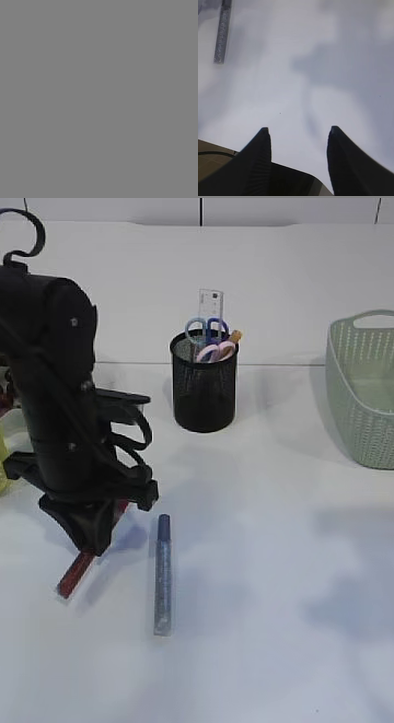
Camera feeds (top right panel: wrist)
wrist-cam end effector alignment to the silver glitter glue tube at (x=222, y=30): left 0.126 metres and up 0.021 metres
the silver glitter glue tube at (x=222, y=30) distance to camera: 0.352 metres
